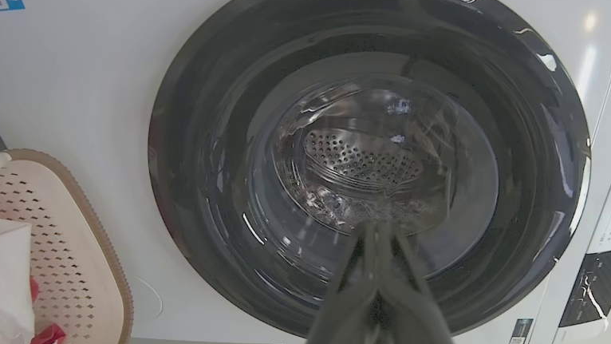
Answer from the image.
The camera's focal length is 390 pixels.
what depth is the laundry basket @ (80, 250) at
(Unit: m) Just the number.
0.539

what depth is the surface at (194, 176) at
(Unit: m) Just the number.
0.478

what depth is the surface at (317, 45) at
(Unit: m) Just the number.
0.385

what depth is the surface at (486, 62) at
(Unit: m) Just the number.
0.344

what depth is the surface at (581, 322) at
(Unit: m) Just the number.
0.575

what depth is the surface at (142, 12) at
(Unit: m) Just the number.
0.431

